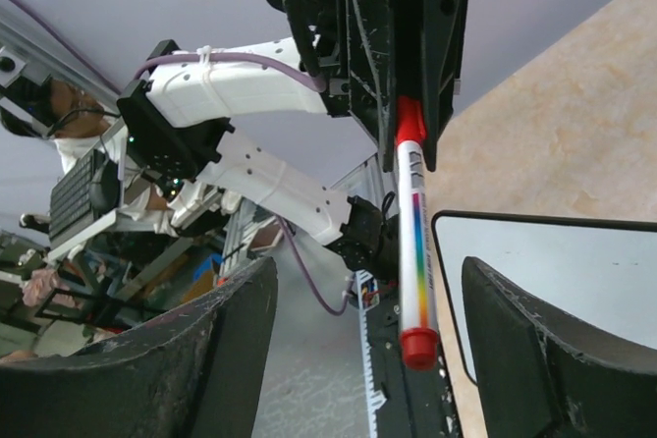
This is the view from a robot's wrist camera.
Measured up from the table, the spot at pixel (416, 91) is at 364 millimetres.
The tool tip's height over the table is 374 millimetres.
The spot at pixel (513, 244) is 167 millimetres above the table.
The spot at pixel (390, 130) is 372 millimetres above the table.
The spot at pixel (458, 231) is 170 millimetres above the table.
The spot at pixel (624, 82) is 0 millimetres above the table.
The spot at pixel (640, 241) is 182 millimetres above the table.
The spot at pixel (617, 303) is 142 millimetres above the table.
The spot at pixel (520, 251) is 163 millimetres above the table.
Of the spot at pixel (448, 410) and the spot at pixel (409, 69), the spot at pixel (448, 410) is lower.
